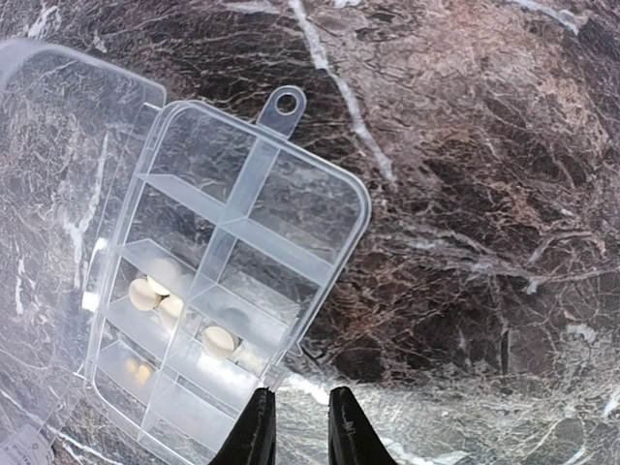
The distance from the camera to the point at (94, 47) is 10.8 centimeters.
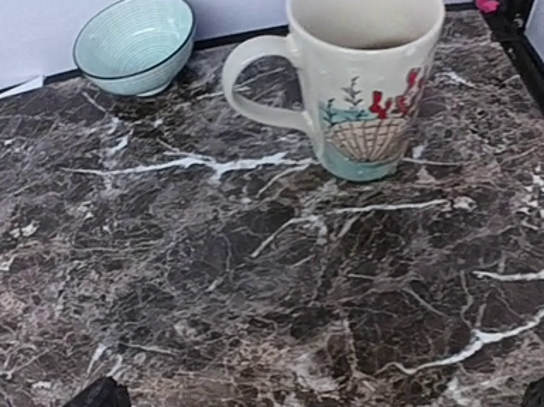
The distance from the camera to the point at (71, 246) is 36.1 centimeters.
